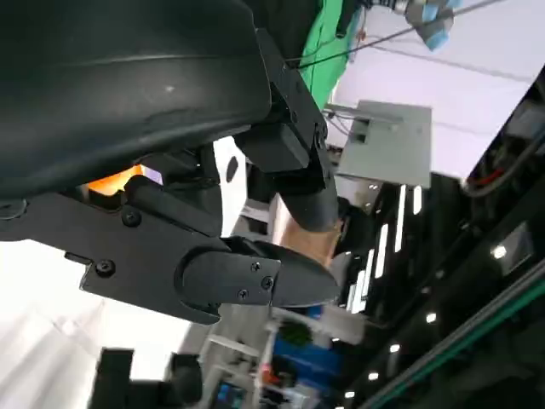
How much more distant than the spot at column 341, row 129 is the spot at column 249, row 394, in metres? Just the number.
2.28
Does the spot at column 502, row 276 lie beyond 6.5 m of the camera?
nope
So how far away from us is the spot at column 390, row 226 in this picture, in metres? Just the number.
5.10
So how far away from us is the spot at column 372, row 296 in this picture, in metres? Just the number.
5.13
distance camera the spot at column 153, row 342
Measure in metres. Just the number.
0.53
